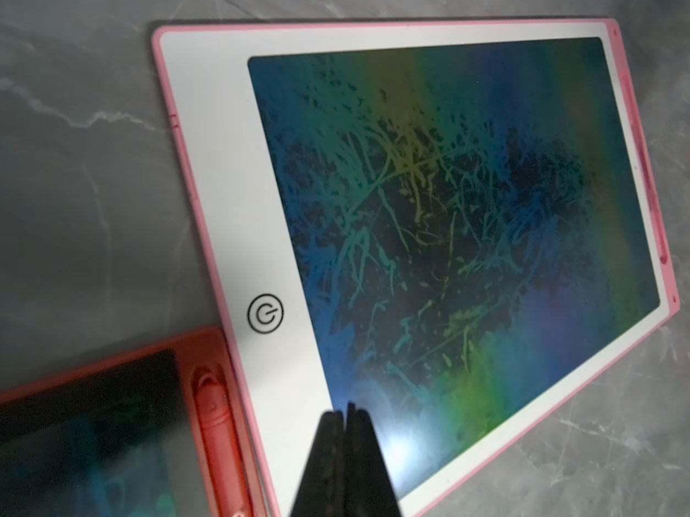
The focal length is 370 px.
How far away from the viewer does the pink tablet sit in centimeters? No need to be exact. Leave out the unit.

16

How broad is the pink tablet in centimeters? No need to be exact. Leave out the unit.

19

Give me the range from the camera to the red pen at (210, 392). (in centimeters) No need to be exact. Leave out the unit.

12

